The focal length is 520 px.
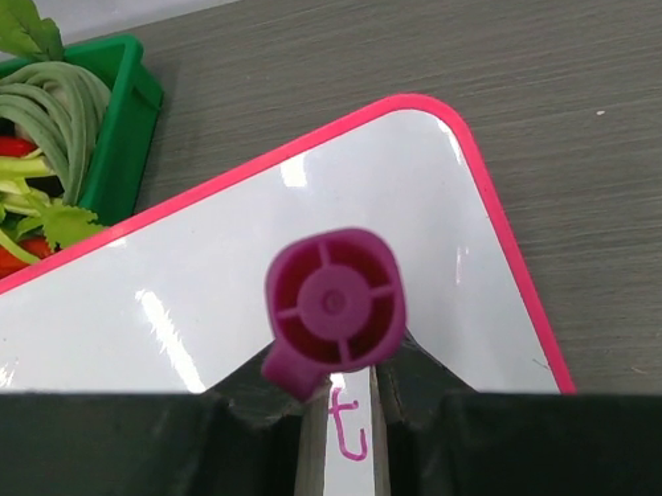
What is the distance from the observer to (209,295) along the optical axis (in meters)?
0.21

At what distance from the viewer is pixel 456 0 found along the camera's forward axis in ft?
1.43

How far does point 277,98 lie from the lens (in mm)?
463

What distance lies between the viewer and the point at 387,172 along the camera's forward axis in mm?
194

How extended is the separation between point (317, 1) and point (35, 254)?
334 mm

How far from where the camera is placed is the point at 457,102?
0.40 meters

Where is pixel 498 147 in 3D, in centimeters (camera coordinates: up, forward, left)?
(7.3, 37.0, -12.2)

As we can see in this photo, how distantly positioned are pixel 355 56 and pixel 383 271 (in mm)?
420

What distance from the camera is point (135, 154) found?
0.47m

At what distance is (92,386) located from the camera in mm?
228

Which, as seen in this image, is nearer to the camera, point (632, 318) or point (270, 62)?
point (632, 318)

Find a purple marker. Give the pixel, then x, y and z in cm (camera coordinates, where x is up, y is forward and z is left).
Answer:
(334, 303), at (-0.7, 6.5, -0.1)

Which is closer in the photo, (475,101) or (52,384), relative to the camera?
(52,384)

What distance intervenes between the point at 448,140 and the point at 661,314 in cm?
19.9

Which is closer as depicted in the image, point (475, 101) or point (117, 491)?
point (117, 491)

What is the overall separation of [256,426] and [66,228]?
1.292 ft

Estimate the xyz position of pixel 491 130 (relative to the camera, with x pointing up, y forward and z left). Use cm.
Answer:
(8.7, 37.7, -11.9)

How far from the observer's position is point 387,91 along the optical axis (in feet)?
1.39
